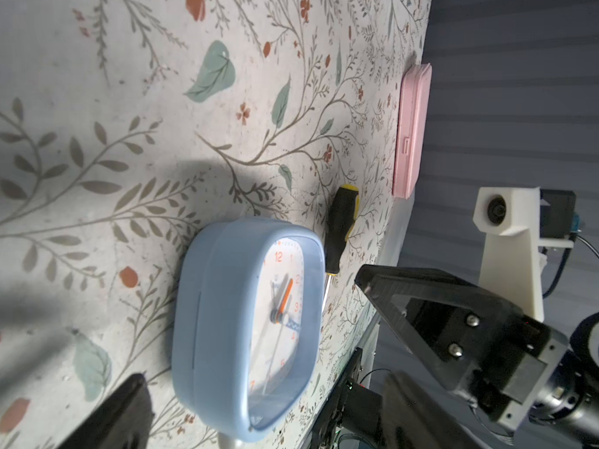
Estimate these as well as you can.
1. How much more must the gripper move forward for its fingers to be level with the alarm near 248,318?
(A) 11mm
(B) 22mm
B
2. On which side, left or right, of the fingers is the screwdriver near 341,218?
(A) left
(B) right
B
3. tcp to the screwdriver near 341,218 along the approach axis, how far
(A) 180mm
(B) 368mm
A
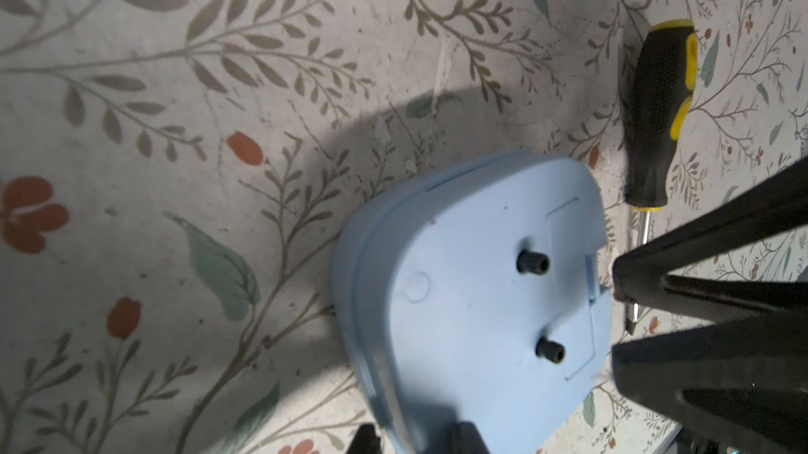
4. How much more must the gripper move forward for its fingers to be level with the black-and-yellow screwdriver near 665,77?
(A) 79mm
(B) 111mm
B
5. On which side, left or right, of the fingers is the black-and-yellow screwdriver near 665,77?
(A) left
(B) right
B
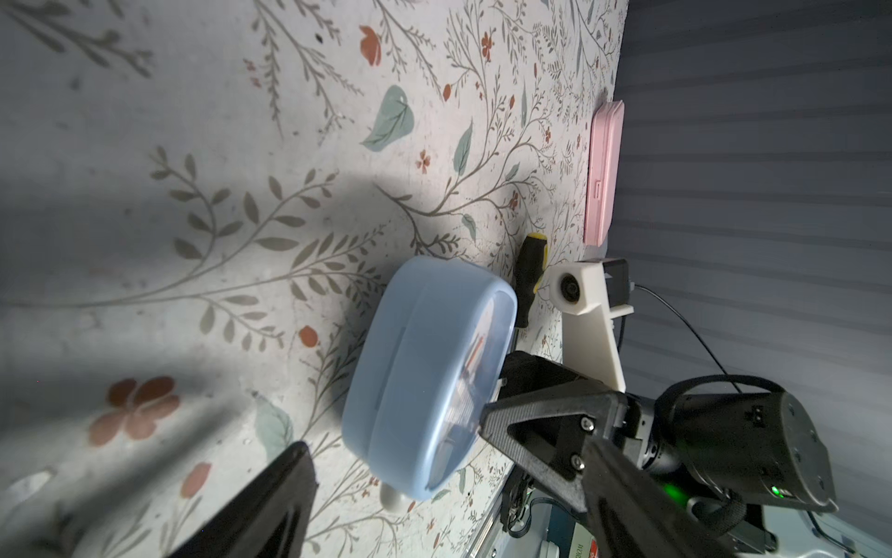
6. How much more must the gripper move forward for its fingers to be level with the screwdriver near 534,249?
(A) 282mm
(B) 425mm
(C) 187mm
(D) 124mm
C
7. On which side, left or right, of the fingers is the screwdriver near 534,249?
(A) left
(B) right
B
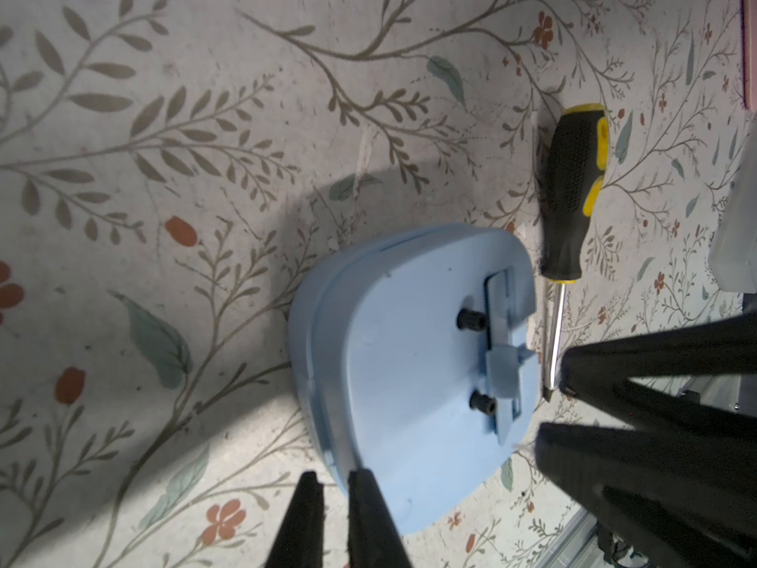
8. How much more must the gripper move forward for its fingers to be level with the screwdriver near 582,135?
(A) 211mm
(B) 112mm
B
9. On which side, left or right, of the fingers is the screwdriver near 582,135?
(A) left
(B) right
B
